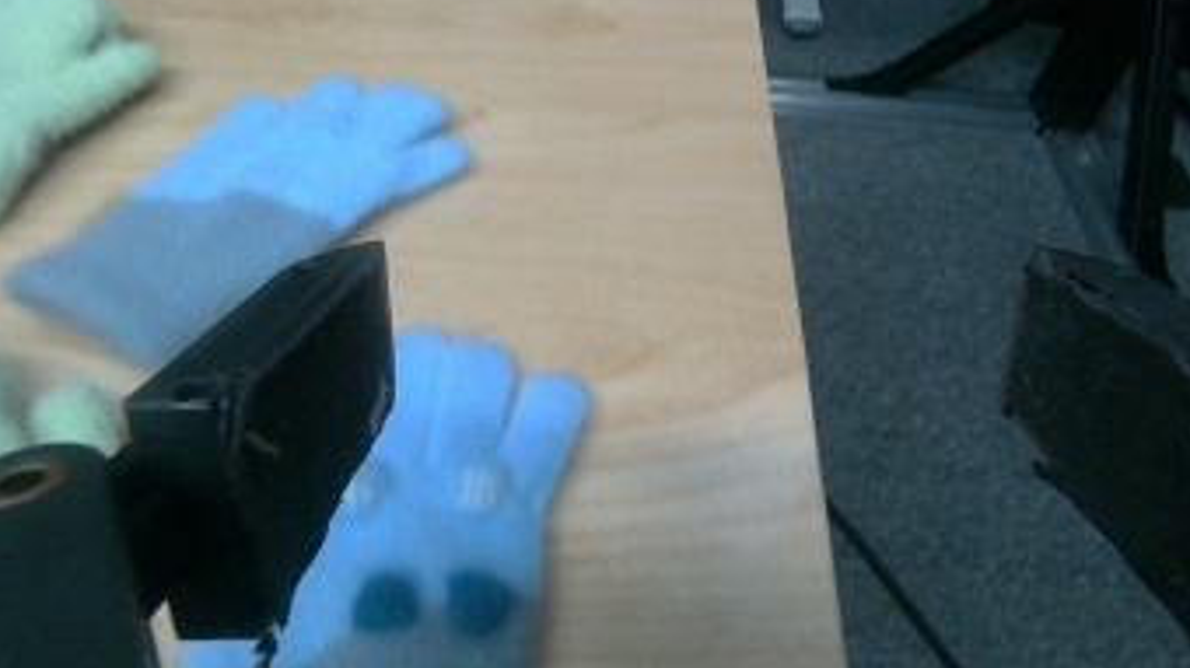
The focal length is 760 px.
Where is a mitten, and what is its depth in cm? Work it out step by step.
Location: (295, 166)
Endpoints: (59, 321), (419, 92)
Size in pixels = sqrt((419 - 59)^2 + (321 - 92)^2) = 427 px
Physical size: about 12.8 cm
Depth = focal length * physical size / size in pixels = 760 * 12.8 / 427 = 22.8 cm
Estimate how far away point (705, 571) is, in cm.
17.5
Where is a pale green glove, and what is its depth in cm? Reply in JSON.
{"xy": [12, 68], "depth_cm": 25.6}
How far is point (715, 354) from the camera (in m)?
0.214
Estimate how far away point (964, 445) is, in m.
0.885
